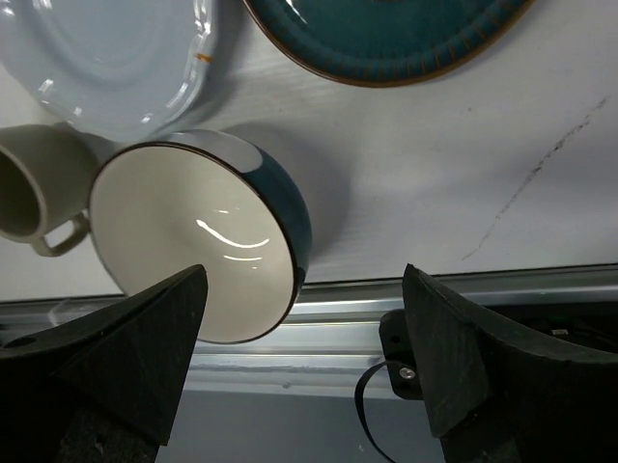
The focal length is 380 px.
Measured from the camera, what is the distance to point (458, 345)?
0.090m

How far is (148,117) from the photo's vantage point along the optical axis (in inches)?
8.43

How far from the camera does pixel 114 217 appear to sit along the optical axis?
19.6 cm

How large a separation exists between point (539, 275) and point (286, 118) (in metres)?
0.166

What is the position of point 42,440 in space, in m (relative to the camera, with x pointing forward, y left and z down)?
(0.065, 0.048, 0.037)

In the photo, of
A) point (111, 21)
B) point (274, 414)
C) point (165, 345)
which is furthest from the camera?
point (274, 414)

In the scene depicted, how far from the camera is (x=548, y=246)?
0.658ft

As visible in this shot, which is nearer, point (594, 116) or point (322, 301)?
point (594, 116)

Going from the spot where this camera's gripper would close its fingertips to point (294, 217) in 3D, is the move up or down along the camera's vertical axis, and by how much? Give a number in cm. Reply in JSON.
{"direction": "up", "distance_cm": 2.4}

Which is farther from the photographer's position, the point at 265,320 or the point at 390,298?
the point at 390,298

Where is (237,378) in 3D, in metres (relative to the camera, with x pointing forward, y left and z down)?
(0.318, 0.067, 0.126)

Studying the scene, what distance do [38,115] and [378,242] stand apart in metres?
0.240

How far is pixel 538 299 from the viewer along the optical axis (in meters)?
0.214

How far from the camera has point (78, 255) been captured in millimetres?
305

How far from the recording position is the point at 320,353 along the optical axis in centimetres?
28.0

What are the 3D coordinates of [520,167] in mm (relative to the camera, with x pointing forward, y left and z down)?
(186, -101, -31)

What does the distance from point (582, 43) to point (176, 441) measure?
1.511 feet

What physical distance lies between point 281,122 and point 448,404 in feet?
0.527

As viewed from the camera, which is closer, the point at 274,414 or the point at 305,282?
the point at 305,282

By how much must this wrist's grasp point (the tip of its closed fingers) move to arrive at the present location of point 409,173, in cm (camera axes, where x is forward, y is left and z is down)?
(5.3, -5.5, -4.8)

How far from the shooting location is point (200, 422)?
36.4 centimetres

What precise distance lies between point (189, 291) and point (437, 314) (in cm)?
8.1

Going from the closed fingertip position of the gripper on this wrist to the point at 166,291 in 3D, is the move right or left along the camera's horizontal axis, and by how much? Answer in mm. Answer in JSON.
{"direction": "left", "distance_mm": 39}

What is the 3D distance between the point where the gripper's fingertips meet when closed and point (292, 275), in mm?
29

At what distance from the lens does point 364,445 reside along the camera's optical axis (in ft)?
1.020

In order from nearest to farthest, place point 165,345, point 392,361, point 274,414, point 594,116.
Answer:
point 165,345 → point 594,116 → point 392,361 → point 274,414

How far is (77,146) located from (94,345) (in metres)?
0.213
